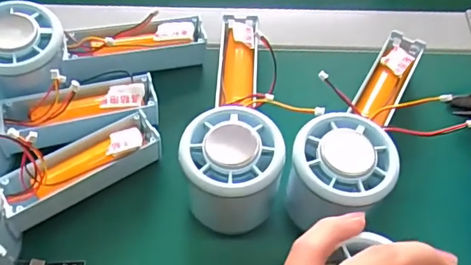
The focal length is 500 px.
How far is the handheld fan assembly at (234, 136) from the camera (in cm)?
32.0
